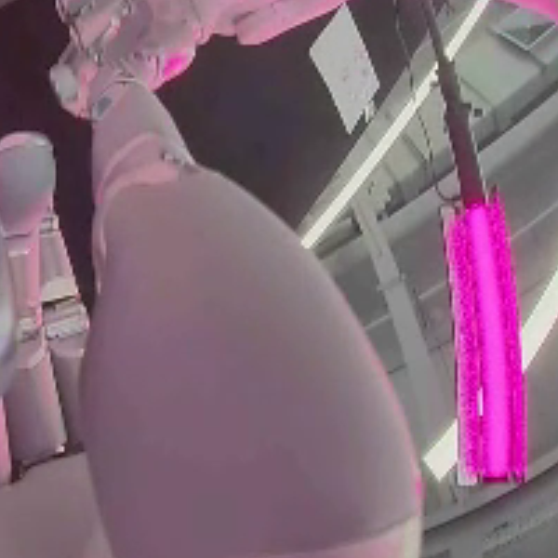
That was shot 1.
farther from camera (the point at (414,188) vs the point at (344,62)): point at (414,188)
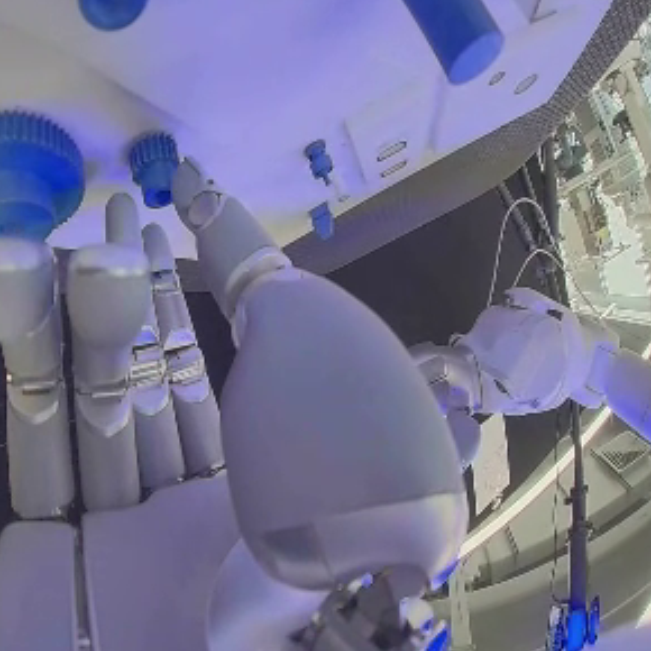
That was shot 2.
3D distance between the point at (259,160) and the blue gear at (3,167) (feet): 0.4
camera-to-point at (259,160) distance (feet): 0.5
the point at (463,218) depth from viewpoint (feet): 2.4
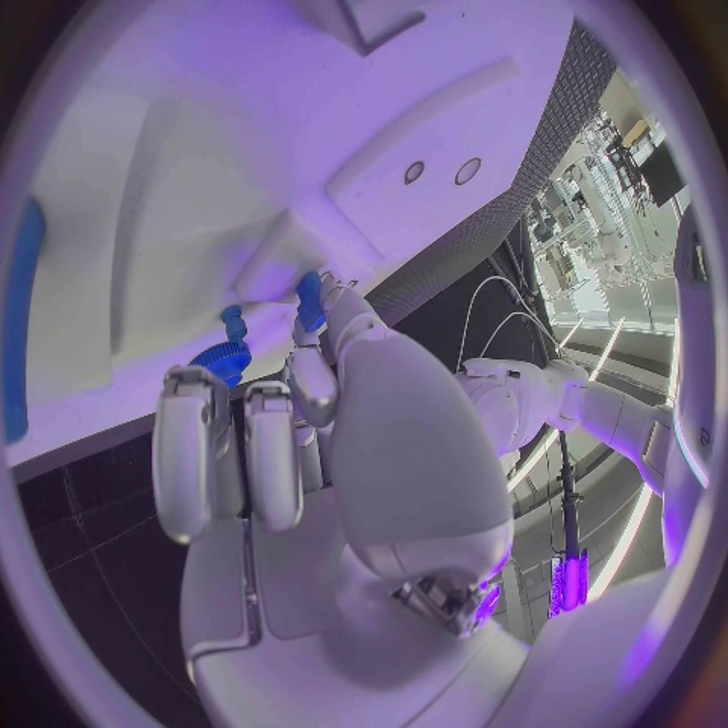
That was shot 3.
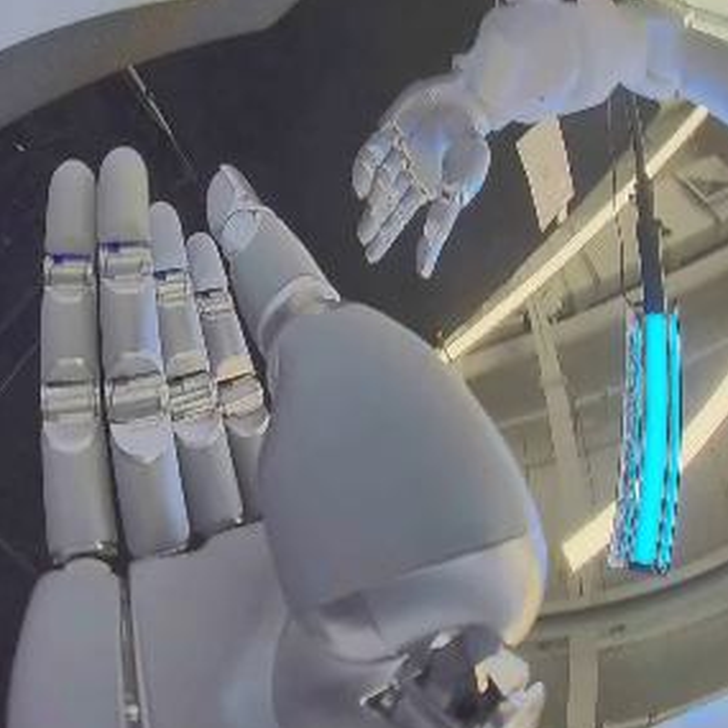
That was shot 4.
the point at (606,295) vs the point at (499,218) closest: point at (499,218)
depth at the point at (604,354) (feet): 8.9
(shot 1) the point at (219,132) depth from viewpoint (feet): 3.6
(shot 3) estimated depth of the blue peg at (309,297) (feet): 0.4
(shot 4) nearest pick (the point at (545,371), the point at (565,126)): point at (565,126)
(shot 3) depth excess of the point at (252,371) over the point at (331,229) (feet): 0.5
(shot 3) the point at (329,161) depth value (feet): 0.2
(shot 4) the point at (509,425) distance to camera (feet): 10.3
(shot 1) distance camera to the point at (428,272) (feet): 10.3
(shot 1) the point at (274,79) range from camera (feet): 3.6
